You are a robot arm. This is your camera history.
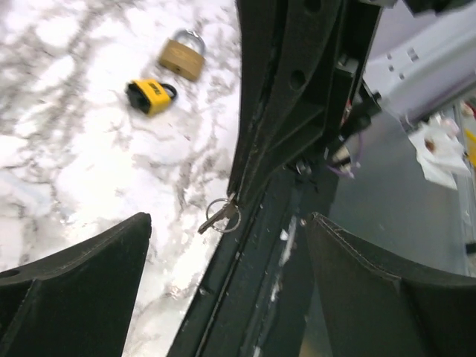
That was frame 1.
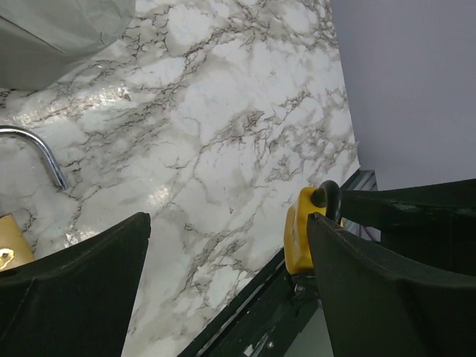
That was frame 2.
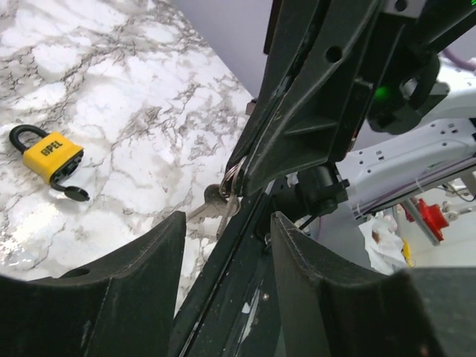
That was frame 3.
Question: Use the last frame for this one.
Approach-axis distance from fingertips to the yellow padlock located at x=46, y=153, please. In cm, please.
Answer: Approximately 13.0 cm

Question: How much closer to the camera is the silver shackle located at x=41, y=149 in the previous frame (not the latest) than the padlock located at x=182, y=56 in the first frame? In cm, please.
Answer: 23.5 cm

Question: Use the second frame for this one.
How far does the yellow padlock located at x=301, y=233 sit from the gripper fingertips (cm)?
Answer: Approximately 4.5 cm

